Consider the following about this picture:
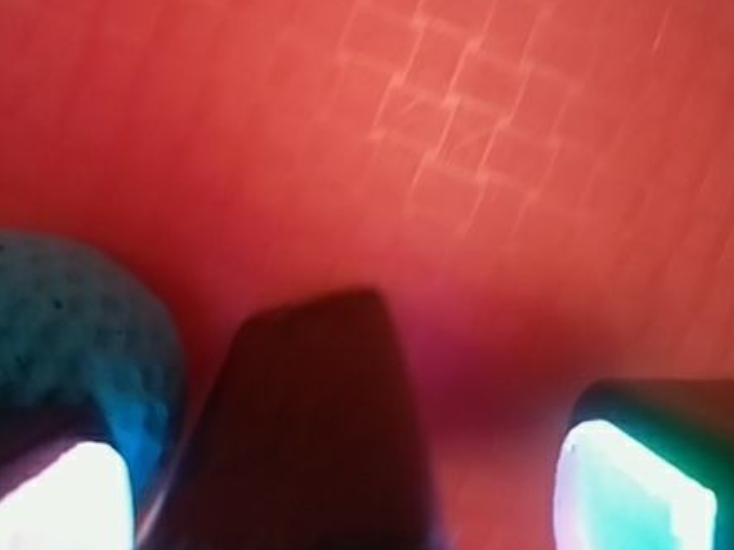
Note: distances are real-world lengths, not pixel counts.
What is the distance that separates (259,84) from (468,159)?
3.6 centimetres

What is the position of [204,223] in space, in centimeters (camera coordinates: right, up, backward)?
(-2.5, 0.8, -8.5)

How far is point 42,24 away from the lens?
73 millimetres

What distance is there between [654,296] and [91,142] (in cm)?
10.0

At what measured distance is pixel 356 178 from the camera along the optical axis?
88 mm

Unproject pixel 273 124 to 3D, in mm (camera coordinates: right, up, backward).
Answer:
(-14, 23, -84)

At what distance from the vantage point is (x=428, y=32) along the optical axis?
85mm

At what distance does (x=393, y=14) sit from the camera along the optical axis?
0.084 metres

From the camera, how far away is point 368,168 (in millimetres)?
88

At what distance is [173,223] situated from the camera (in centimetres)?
8.4

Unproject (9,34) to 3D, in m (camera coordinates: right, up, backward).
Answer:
(-0.052, 0.035, -0.073)

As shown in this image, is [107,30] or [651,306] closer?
[107,30]

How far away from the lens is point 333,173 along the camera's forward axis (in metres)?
0.087

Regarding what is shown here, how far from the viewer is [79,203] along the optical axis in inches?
3.15

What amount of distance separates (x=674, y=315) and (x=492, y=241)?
0.040 m

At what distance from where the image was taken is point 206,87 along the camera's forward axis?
8.0cm

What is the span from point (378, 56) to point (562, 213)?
0.133 ft

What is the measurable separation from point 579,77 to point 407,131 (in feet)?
0.102
